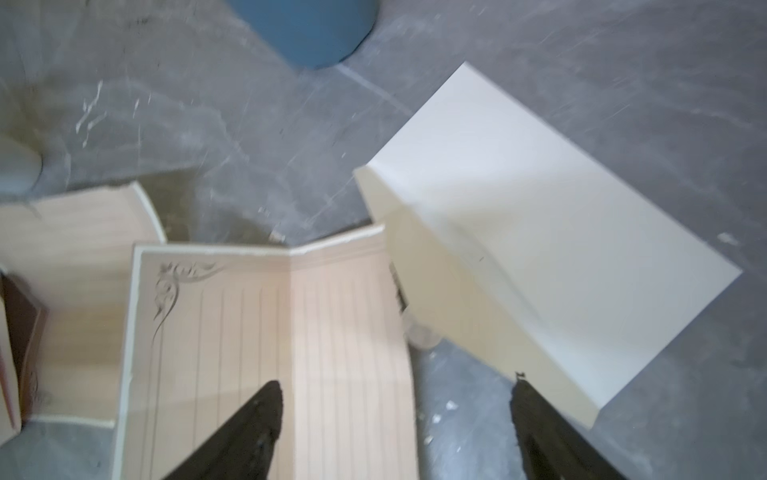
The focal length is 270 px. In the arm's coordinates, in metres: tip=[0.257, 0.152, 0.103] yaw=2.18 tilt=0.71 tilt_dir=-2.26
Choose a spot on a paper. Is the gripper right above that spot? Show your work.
Paper: pixel (241, 317)
Spot straight below the gripper: (424, 350)
Offset right in the picture ≈ -0.128 m
Offset up in the picture ≈ 0.020 m
Picture right, in the arm's axes = (cos(yaw), sin(yaw)) = (cos(2.18), sin(2.18)) = (-0.572, 0.820)
Picture up, in the arm's axes = (-sin(yaw), cos(yaw)) = (-0.820, -0.572)
Move = offset right × picture right + offset up × picture up = -0.128 × (-0.572, 0.820) + 0.020 × (-0.820, -0.572) = (0.057, -0.116) m
Target = tip + move = (0.257, 0.152) + (0.057, -0.116) = (0.314, 0.036) m
Distance to move = √(0.057² + (-0.116)²) = 0.129 m
Lined up (within 0.02 m)? 0.129 ≥ 0.02, so no
